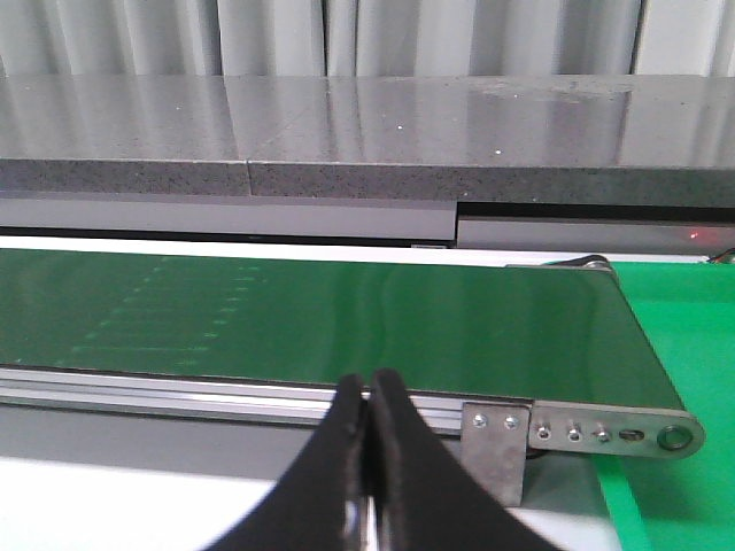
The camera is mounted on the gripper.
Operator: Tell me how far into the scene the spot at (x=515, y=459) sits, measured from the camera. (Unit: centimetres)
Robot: The camera is 30.2 cm from the spot at (x=515, y=459).
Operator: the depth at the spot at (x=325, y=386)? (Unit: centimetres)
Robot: 30.6 cm, roughly.
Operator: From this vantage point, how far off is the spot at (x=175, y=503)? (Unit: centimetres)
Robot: That's 32.6 cm.
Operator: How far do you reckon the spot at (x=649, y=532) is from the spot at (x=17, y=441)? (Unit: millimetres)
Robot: The distance is about 382 mm.
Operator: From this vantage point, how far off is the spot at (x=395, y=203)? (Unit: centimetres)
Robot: Roughly 60.7 cm.
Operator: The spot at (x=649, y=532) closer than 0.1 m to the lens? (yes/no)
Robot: No
